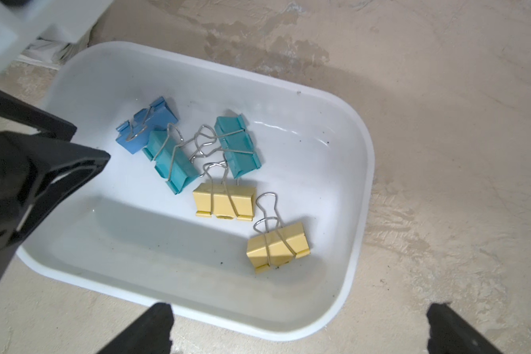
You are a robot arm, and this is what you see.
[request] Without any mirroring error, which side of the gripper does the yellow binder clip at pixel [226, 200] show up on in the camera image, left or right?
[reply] Left.
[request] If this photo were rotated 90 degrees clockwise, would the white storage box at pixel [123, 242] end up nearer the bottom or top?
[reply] Top.
